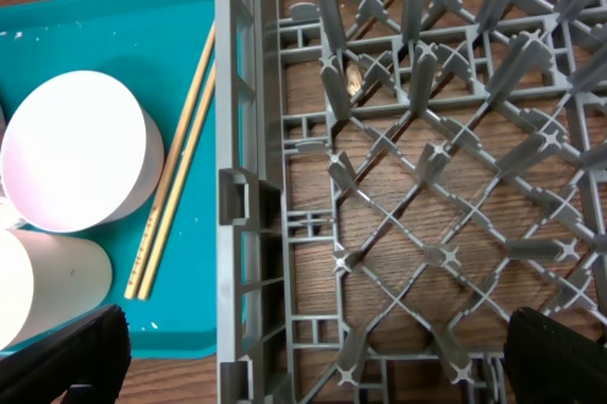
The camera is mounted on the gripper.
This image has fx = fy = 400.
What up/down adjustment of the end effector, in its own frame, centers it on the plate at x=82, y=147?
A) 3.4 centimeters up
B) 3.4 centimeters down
B

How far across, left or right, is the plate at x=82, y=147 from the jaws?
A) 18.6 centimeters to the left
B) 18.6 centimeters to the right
A

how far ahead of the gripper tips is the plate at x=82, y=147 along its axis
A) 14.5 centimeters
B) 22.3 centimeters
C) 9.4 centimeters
B

